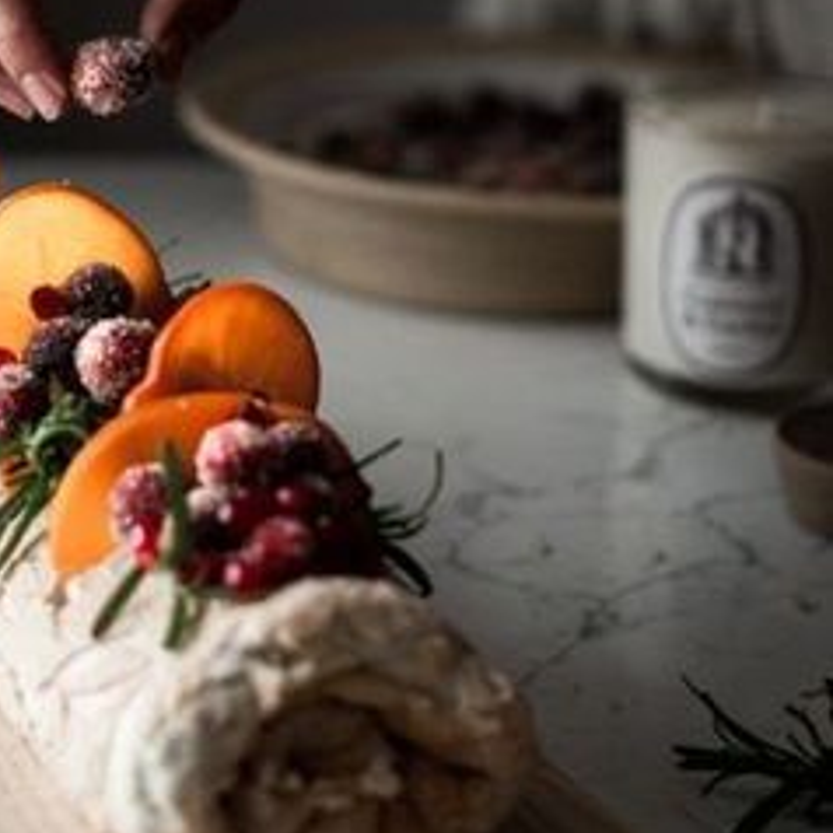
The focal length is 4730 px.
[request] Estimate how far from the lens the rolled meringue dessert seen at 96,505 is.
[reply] About 119.0 centimetres
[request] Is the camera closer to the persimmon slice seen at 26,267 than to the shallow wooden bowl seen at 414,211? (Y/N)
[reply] Y
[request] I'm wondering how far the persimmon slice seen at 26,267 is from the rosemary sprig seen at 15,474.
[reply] About 7.2 centimetres
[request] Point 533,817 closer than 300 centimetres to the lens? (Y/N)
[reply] Y
